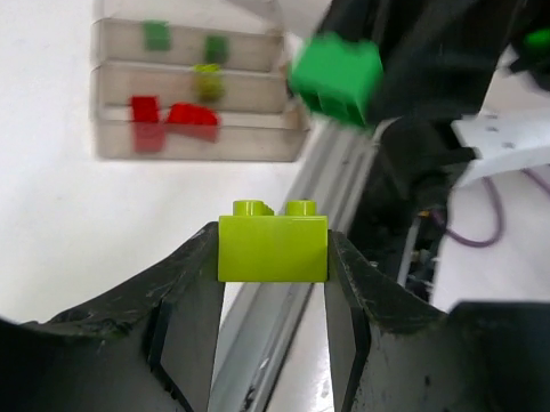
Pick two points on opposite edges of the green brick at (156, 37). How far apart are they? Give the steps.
True span ≈ 3.6 cm
Opposite edges: (156, 21), (156, 50)
Span in the image = 50 - 21 = 29 px
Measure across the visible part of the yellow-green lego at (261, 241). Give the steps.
True span ≈ 3.1 cm
Opposite edges: (219, 241), (326, 241)
Span in the image = 326 - 219 = 107 px
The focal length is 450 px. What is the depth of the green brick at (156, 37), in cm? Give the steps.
Distance = focal length × true span / span in the image = 450 × 3.6 / 29 = 55.9 cm
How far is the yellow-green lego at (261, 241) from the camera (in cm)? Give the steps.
Distance = focal length × true span / span in the image = 450 × 3.1 / 107 = 13.0 cm
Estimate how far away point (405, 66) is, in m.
0.17
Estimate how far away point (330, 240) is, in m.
0.13
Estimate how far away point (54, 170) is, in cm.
44.7
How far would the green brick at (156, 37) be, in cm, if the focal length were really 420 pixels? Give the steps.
Distance = focal length × true span / span in the image = 420 × 3.6 / 29 = 52.1 cm
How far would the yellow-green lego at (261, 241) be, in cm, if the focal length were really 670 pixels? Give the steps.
Distance = focal length × true span / span in the image = 670 × 3.1 / 107 = 19.4 cm
